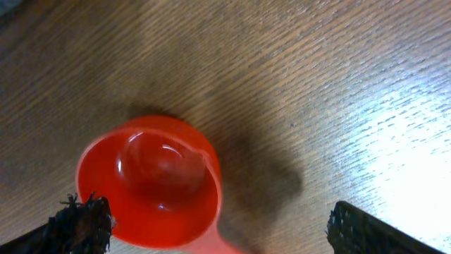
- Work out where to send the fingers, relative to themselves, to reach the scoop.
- Left 1.6 inches; up 0.0 inches; forward 1.2 inches
